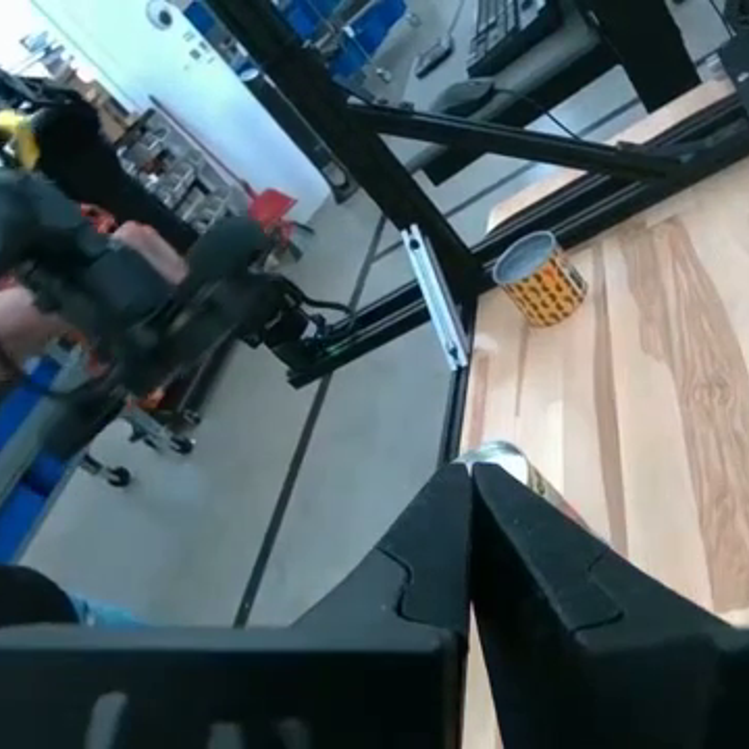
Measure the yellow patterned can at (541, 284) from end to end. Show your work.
True size ~ 8.1 cm
Opposite edges: (514, 245), (564, 317)
Apparent size = sqrt((564 - 514)**2 + (317 - 245)**2) = 88 px
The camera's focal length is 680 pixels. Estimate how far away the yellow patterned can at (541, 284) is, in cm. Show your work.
Depth = focal length * true size / apparent size = 680 * 8.1 / 88 = 62.6 cm
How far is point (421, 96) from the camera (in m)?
1.194
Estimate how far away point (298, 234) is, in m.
4.616
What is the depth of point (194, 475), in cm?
319.2
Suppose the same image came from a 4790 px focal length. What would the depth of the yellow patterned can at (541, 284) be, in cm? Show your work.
Depth = focal length * true size / apparent size = 4790 * 8.1 / 88 = 440.9 cm
